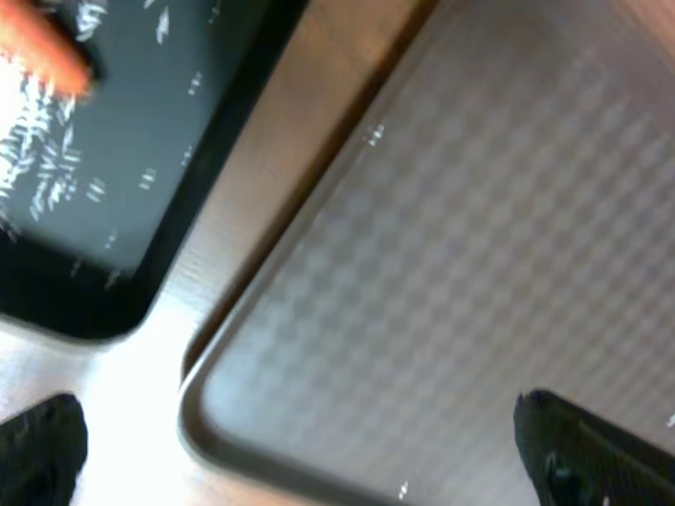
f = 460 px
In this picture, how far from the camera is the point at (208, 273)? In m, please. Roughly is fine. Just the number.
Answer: 0.22
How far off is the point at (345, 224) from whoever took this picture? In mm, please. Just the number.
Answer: 230
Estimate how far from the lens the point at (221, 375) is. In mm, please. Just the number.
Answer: 245
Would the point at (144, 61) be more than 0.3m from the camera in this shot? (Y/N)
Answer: N.
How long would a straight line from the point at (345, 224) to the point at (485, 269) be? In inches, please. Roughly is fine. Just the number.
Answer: 3
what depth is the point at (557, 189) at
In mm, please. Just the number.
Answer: 254
